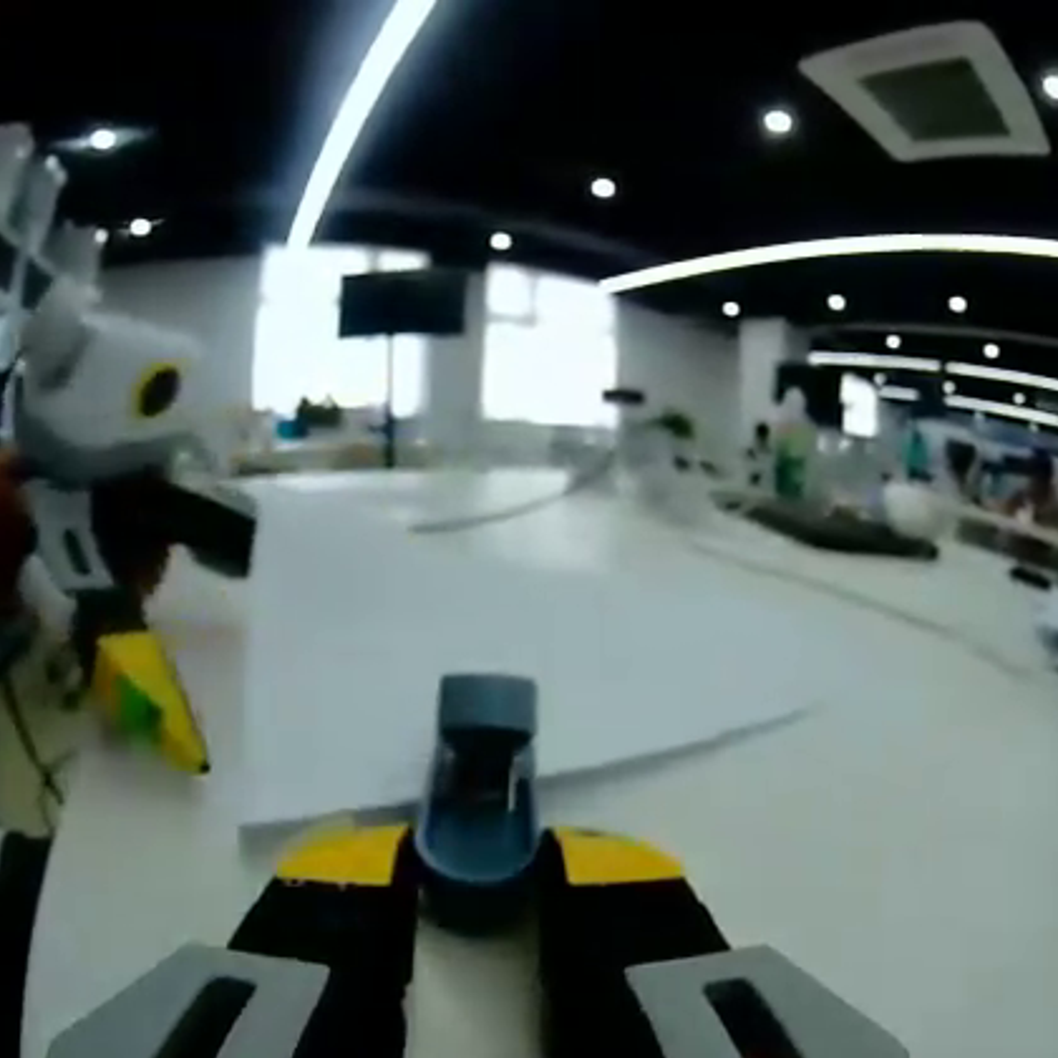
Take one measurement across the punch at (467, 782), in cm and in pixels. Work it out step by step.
Physical span ≈ 2.5 cm
Edge pixels: (429, 782), (532, 782)
Span in pixels = 532 - 429 = 103 px
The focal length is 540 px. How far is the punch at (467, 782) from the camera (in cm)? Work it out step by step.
Distance = focal length * physical span / span in pixels = 540 * 2.5 / 103 = 13.1 cm
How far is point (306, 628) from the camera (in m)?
0.274
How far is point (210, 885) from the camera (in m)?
0.107
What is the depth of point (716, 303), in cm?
518.8
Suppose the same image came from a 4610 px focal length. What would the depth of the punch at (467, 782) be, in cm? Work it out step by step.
Distance = focal length * physical span / span in pixels = 4610 * 2.5 / 103 = 111.9 cm
